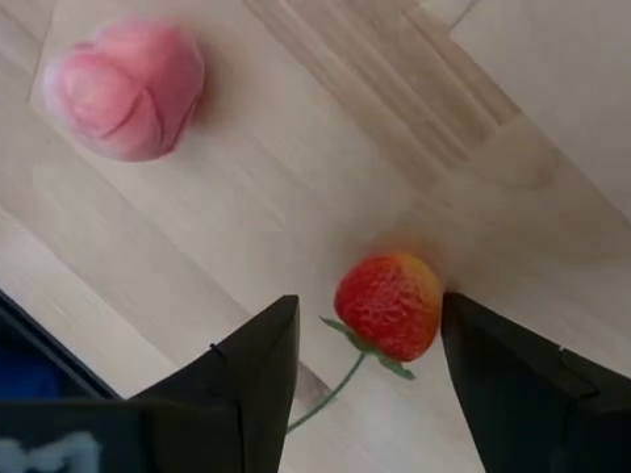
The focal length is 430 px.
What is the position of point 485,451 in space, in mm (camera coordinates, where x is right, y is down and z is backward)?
(33, 42, -81)

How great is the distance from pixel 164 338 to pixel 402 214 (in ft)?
0.331

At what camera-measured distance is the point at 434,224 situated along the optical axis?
0.319ft

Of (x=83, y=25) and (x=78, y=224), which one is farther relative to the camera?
(x=78, y=224)

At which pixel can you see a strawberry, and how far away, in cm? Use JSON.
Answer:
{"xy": [389, 305], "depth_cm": 9.3}

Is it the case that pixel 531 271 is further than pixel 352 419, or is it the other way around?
pixel 352 419

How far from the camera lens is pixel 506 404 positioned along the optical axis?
0.072 m

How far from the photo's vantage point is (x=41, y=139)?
133 mm

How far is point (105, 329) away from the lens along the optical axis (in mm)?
165

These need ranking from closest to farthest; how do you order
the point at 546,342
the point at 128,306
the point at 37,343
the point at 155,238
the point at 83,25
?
1. the point at 546,342
2. the point at 83,25
3. the point at 155,238
4. the point at 128,306
5. the point at 37,343

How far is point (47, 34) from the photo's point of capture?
115 millimetres

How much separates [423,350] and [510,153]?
4.7cm

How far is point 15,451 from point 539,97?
91 millimetres

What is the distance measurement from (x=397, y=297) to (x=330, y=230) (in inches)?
1.00

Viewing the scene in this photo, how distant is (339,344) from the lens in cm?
12.4

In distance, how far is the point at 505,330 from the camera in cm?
8.0

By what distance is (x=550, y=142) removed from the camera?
0.081 metres

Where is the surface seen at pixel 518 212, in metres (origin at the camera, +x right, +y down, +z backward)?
(0.043, -0.005, -0.089)
